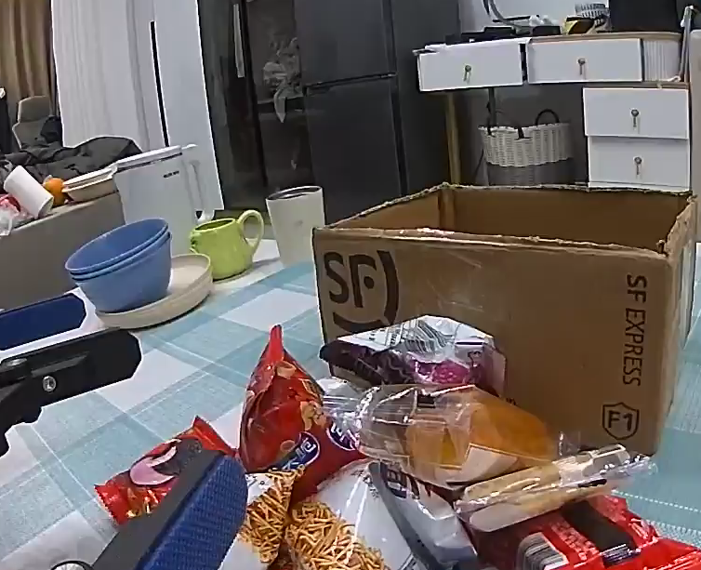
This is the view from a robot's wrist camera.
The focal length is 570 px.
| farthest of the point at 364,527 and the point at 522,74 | point at 522,74 |
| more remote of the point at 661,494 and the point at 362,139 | point at 362,139 |
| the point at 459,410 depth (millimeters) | 207 |
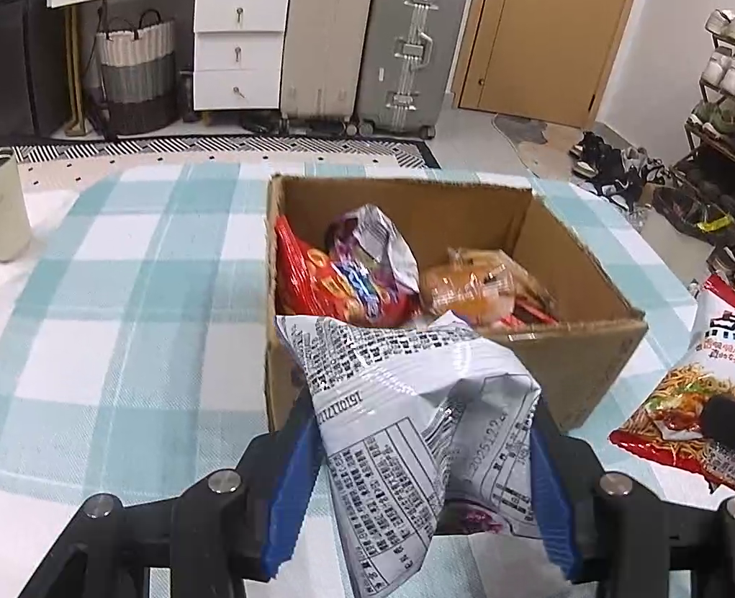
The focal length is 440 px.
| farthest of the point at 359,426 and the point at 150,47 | point at 150,47 |
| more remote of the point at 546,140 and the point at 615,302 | point at 546,140 |
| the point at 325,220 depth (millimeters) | 387 |
